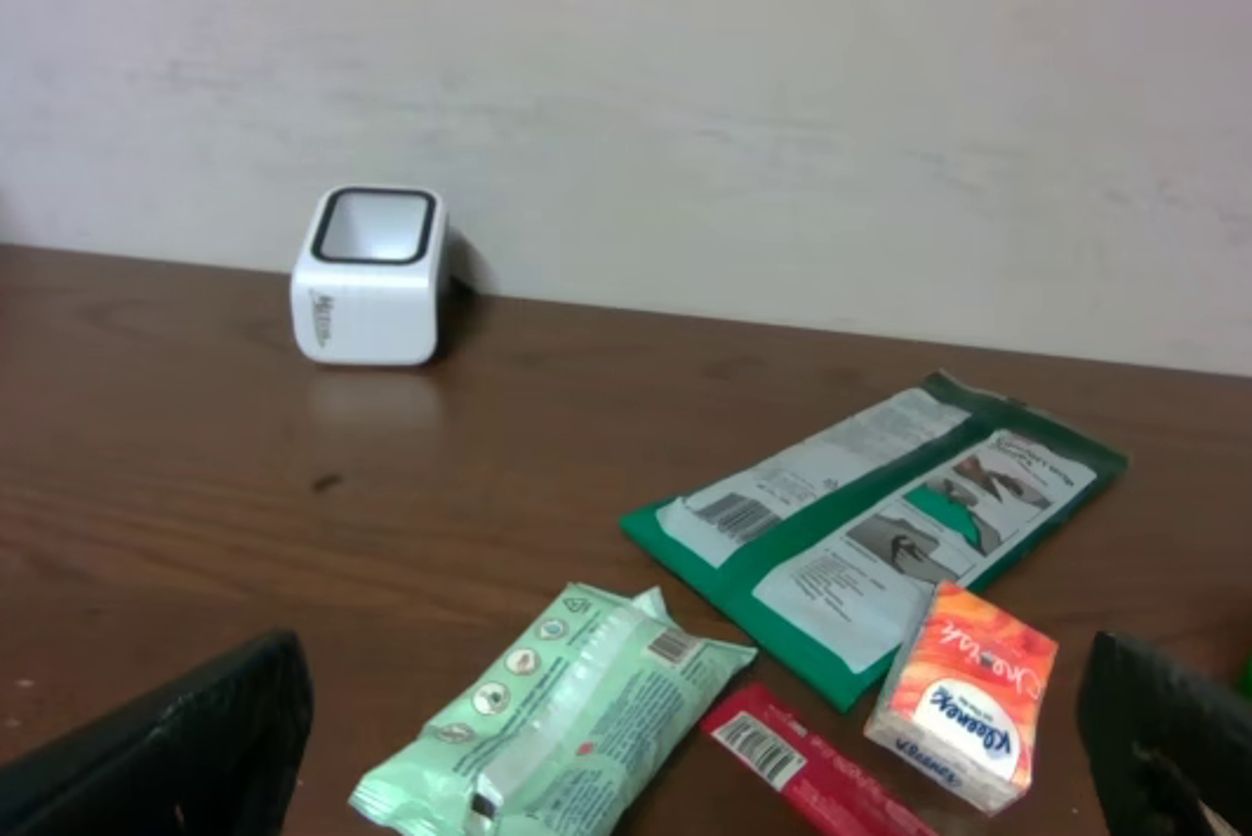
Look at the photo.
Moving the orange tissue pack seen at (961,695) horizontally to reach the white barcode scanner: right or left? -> left
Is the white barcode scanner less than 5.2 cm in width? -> no
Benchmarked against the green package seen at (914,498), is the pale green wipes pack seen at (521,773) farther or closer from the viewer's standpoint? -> closer
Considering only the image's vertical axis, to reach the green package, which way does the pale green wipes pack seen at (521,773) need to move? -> up
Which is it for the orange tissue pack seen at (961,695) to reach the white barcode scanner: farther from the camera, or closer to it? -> farther
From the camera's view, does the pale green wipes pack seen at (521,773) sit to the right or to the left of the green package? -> left
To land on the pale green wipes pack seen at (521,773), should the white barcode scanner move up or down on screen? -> down
